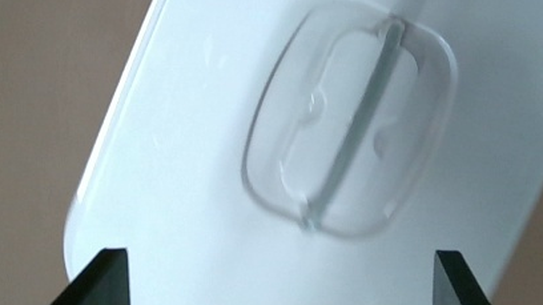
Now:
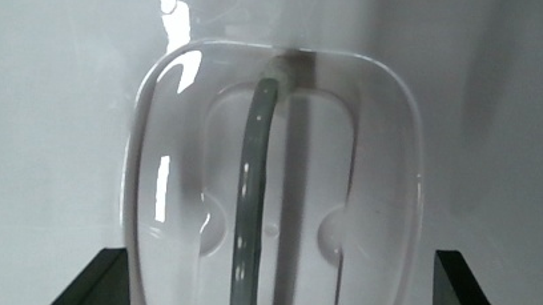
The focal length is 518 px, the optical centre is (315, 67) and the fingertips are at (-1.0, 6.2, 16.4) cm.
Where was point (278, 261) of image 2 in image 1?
[344, 143]
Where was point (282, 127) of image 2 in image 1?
[376, 60]
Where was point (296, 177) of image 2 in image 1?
[374, 95]
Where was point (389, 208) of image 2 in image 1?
[418, 134]
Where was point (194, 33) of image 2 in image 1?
out of view
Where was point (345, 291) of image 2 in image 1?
[377, 177]
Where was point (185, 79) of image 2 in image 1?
[329, 15]
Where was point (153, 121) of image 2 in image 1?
[301, 33]
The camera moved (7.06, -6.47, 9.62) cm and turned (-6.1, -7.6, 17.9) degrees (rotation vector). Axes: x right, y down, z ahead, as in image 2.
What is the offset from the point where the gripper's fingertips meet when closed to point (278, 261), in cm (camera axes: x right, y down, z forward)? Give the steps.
In image 1: (344, 143)
Lens distortion: small
Without the rotation = (344, 143) rotated by (6.1, 7.6, -17.9) degrees = (426, 66)
Shift in y = 66 − 261 = -195 px
Pixels from centre = 66 − 67 = -1 px
Depth = (focal length × move down − pixels from centre × move ahead) ÷ shift = (518 × (-6.47) − (-1) × 9.62) ÷ (-195) = (-3351.46 − (-9.62)) ÷ (-195) = -3341.84 ÷ (-195) = 17.1 cm
Right of the camera = (x − centre x) × depth ÷ focal length = (278 − 315) × 17.1 ÷ 518 = -1.2 cm
Down from the camera = (y − centre y) × depth ÷ focal length = (261 − 67) × 17.1 ÷ 518 = 6.4 cm
From the fingertips = (right, down, depth) − fingertips = (-1.2, 6.4, 17.1) − (-1.0, 6.2, 16.4) = (-0.2, 0.2, 0.7) cm
Between the fingers? maybe
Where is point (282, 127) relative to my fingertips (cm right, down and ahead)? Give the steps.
In image 1: (376, 60)
Lens distortion: small
Without the rotation = (376, 60) rotated by (6.1, 7.6, -17.9) degrees = (433, -25)
Shift in y = -25 − 127 = -152 px
Pixels from centre = -25 − 67 = -92 px
Depth = (focal length × move down − pixels from centre × move ahead) ÷ shift = (518 × (-6.47) − (-92) × 9.62) ÷ (-152) = (-3351.46 − (-885.04)) ÷ (-152) = -2466.42 ÷ (-152) = 16.2 cm
Right of the camera = (x − centre x) × depth ÷ focal length = (282 − 315) × 16.2 ÷ 518 = -1.0 cm
Down from the camera = (y − centre y) × depth ÷ focal length = (127 − 67) × 16.2 ÷ 518 = 1.9 cm
From the fingertips = (right, down, depth) − fingertips = (-1.0, 1.9, 16.2) − (-1.0, 6.2, 16.4) = (0.0, -4.3, -0.2) cm
Between the fingers? no
